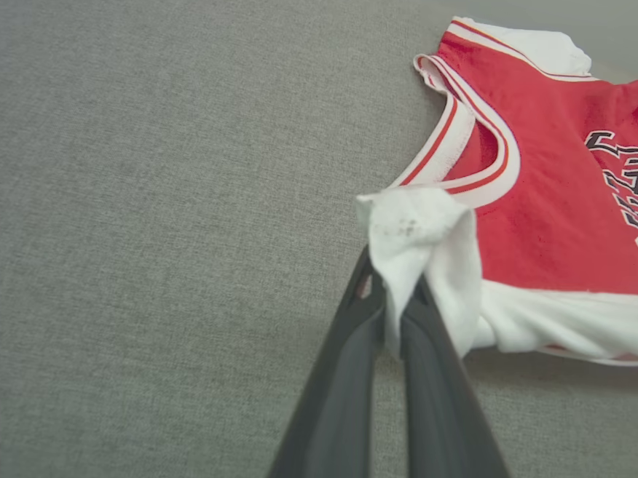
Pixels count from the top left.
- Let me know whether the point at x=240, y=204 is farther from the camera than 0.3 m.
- no
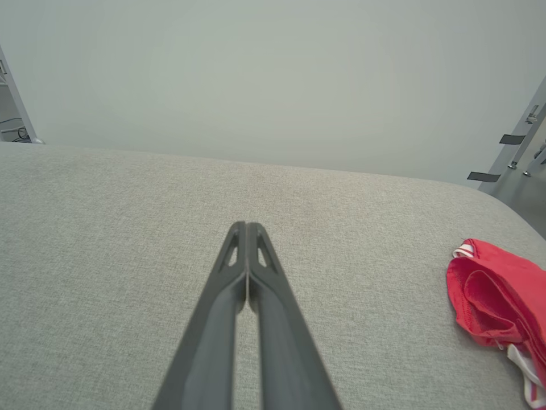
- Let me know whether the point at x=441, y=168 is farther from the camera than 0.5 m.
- yes
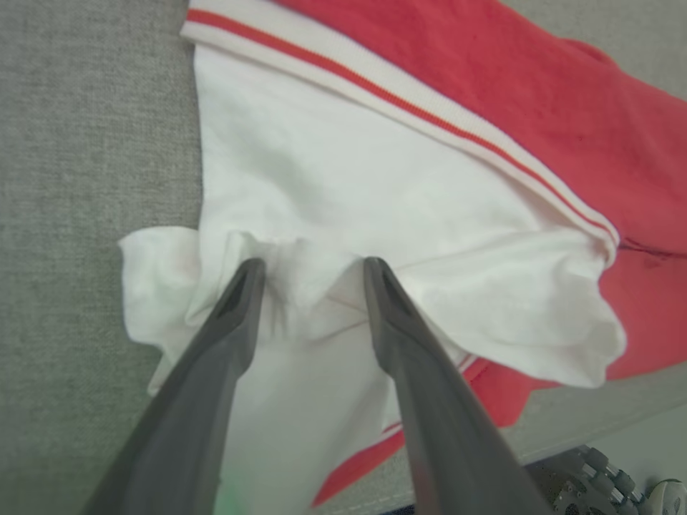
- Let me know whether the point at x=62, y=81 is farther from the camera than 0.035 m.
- yes
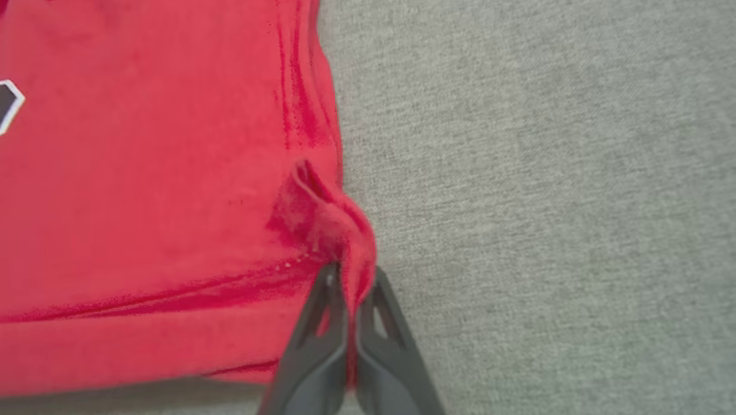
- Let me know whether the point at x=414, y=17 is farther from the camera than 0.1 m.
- yes
